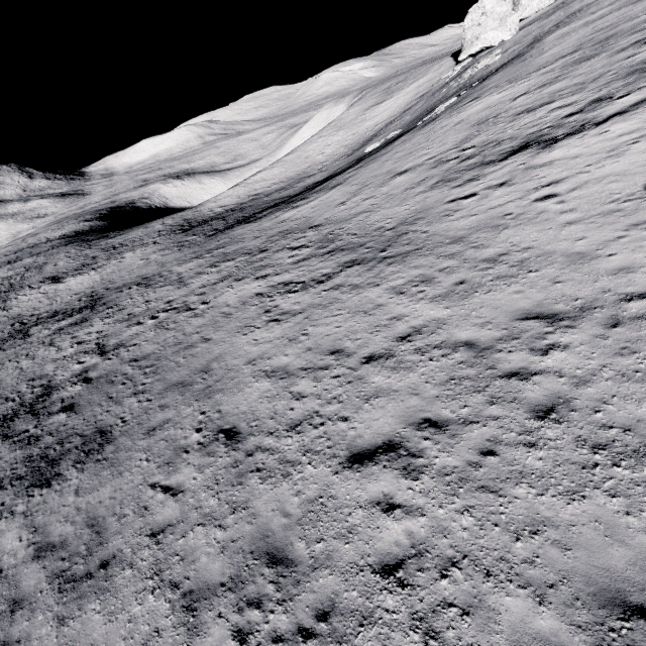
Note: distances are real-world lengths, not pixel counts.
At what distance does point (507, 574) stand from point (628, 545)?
1.72 meters

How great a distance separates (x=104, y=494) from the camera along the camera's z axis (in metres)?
9.67

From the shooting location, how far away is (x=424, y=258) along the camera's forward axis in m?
12.6

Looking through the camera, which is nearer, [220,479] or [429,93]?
[220,479]

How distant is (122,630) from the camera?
648 centimetres

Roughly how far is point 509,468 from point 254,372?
8209 mm

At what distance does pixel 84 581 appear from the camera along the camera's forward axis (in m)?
7.62

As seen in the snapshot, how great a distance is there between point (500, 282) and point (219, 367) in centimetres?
1041

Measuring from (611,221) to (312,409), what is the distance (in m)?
10.3

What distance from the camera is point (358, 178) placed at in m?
25.8

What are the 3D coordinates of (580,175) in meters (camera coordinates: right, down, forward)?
(9.43, -5.40, 11.80)

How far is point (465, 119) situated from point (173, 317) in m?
23.2

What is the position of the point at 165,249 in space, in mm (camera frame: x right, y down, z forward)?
(-19654, -9105, 40188)

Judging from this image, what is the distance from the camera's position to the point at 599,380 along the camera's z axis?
651 centimetres

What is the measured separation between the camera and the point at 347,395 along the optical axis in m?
8.99

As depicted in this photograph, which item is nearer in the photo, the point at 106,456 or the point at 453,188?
the point at 106,456

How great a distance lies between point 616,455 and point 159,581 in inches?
364

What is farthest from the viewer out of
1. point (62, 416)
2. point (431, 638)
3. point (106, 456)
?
point (62, 416)

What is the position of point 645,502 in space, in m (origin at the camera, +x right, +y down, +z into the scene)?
(4.89, 2.71, 4.89)

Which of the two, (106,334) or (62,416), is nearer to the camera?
(62,416)

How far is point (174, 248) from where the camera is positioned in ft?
127

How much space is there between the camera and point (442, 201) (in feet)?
50.5

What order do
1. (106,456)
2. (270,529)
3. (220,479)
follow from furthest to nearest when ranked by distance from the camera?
(106,456) > (220,479) > (270,529)
